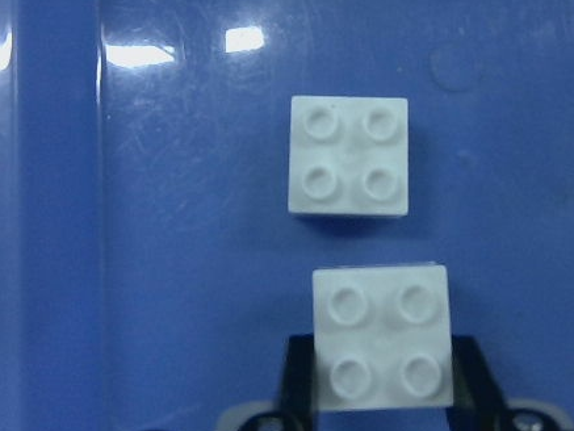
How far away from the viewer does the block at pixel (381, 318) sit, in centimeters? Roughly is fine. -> ~14 centimeters
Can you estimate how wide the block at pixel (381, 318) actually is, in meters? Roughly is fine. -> ~0.03 meters
